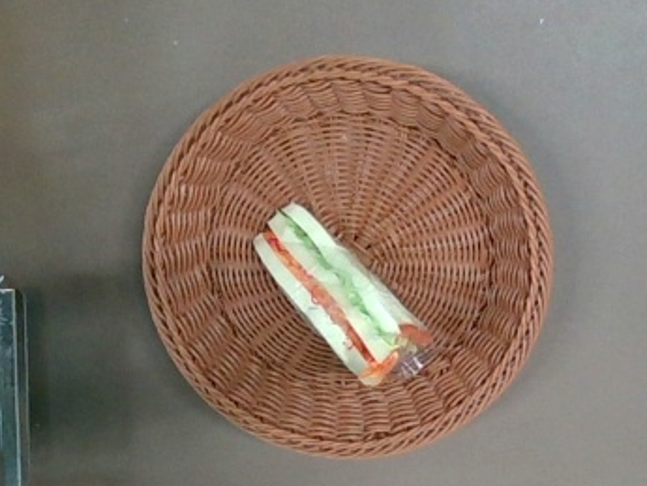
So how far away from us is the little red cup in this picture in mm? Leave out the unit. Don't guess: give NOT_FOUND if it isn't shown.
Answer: NOT_FOUND
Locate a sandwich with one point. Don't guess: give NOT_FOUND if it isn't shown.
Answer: (x=340, y=297)
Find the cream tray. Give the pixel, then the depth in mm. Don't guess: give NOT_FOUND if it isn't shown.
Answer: NOT_FOUND
